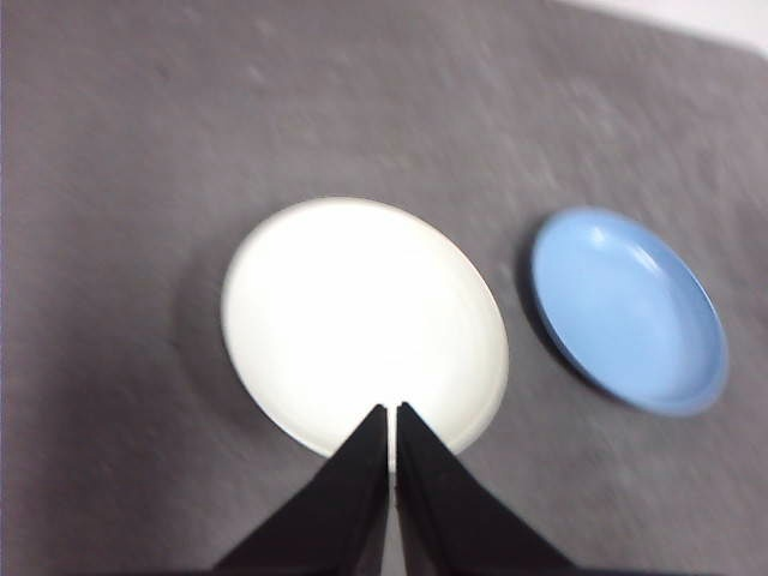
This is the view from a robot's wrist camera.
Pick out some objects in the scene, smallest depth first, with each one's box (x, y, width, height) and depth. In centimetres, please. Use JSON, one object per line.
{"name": "white plate", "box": [222, 198, 287, 258], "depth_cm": 39.2}
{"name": "blue plate", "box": [532, 208, 196, 207], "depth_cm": 50.4}

